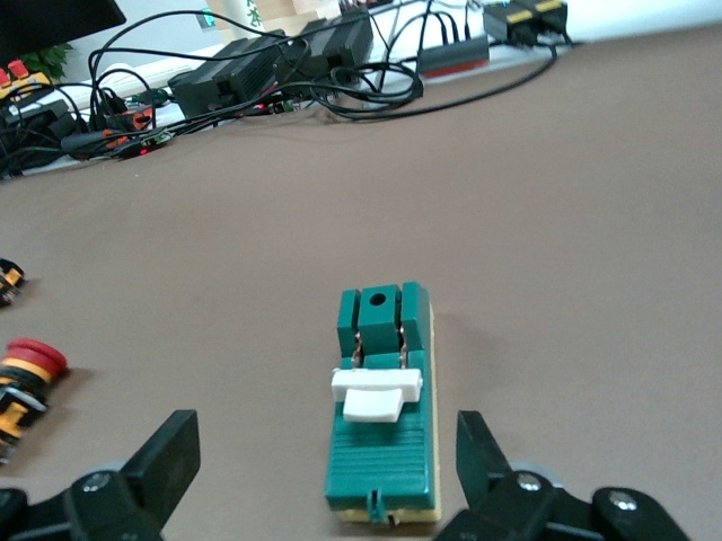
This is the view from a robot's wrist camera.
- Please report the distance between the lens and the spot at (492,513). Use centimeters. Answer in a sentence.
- It's 9.0cm away.
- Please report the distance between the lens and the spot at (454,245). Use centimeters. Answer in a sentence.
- It's 31.0cm away.
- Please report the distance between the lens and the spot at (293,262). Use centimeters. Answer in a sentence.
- It's 34.5cm away.
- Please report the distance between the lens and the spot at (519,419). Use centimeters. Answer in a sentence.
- It's 20.4cm away.
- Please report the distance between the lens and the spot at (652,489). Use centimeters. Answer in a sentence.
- It's 16.9cm away.
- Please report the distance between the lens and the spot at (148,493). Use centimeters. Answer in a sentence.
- It's 11.5cm away.
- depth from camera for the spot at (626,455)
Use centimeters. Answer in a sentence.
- The camera is 18.1cm from the spot at (626,455).
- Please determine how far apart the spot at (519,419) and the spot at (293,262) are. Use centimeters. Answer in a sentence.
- They're about 20.6cm apart.
